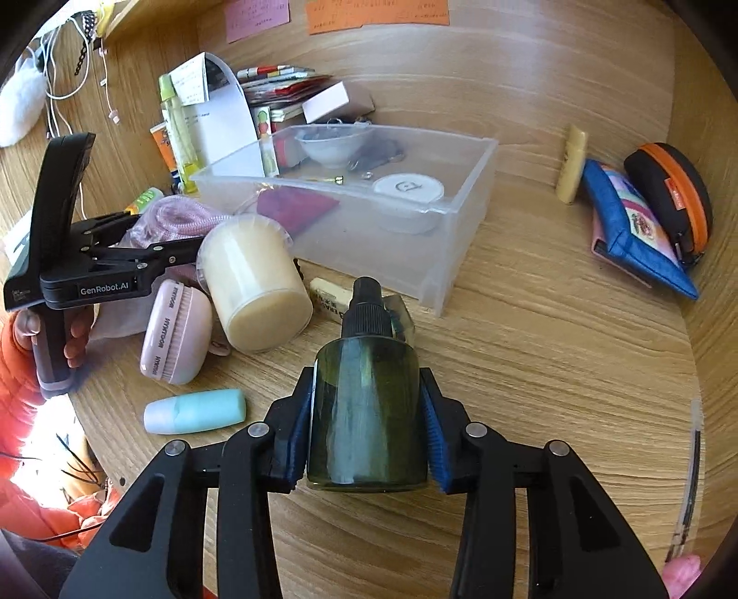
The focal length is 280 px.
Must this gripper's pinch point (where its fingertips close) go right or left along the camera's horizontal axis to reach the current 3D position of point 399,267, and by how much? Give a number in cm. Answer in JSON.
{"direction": "right", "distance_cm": 2.0}

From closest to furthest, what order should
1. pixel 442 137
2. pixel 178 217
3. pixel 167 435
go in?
pixel 167 435
pixel 178 217
pixel 442 137

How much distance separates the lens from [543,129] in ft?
0.838

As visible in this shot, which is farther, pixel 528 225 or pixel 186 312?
pixel 528 225

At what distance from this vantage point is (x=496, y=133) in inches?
11.53

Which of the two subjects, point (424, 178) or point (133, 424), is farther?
point (424, 178)

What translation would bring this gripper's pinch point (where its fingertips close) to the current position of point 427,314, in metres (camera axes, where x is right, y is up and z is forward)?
(0.039, 0.031, 0.050)

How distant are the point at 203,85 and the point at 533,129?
404mm

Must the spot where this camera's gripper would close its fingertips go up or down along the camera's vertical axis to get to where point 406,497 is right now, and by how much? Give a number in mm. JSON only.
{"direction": "down", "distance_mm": 52}

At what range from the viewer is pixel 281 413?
84mm

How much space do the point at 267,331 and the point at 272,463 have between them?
96 millimetres

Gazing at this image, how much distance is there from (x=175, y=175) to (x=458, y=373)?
532mm

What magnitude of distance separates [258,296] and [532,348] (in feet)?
0.527

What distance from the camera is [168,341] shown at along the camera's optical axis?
12.3 centimetres

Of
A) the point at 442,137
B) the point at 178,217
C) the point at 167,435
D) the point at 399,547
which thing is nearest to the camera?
the point at 399,547

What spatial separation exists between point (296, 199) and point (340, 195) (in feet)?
0.129

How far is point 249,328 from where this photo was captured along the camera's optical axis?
0.461 ft

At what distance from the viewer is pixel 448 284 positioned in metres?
0.165

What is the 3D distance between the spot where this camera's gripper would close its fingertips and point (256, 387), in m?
0.068

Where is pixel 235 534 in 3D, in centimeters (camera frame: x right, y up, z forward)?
(-2.6, -4.6, 3.9)

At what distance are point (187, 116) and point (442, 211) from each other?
43.4cm

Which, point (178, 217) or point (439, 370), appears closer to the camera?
point (439, 370)

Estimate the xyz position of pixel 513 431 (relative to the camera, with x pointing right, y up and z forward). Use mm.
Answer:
(78, -65, 123)

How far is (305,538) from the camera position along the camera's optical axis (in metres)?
0.096

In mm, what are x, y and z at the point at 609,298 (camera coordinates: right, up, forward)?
(205, 6, 173)

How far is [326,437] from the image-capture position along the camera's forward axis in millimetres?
81

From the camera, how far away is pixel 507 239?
228 millimetres
